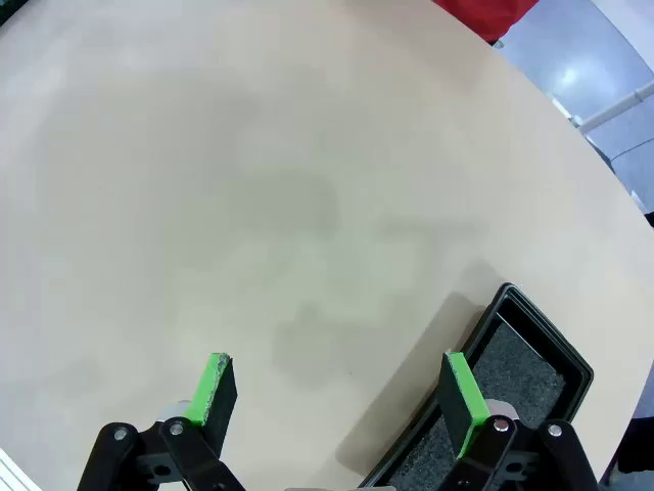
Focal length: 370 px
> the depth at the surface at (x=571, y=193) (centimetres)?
~30.5 cm.
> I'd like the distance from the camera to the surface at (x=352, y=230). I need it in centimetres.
~26.2 cm.
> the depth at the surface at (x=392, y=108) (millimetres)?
~283 mm.
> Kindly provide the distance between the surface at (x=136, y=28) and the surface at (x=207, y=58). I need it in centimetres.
~8.7 cm.
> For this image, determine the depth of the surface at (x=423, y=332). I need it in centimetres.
~26.0 cm.
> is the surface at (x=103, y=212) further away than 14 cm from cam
Yes.
